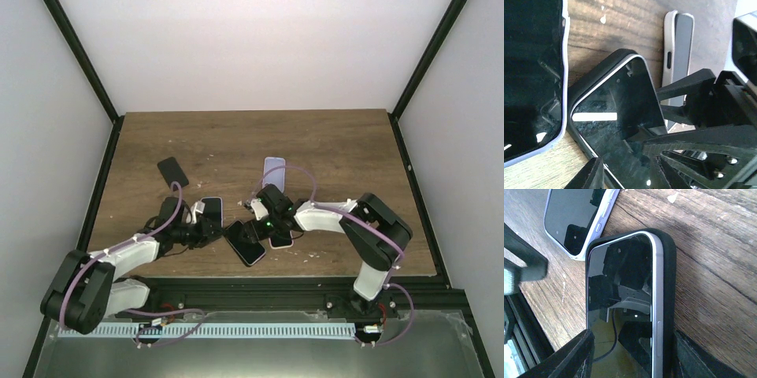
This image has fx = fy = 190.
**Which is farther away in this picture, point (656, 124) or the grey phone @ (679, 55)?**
The grey phone @ (679, 55).

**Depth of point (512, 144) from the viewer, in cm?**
8.1 cm.

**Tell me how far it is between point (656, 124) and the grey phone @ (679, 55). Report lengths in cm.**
10.3 cm.

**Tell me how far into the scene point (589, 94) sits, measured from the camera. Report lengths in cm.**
11.6 cm.

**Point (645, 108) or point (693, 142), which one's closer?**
Point (693, 142).

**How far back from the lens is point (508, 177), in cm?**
9.5 cm.

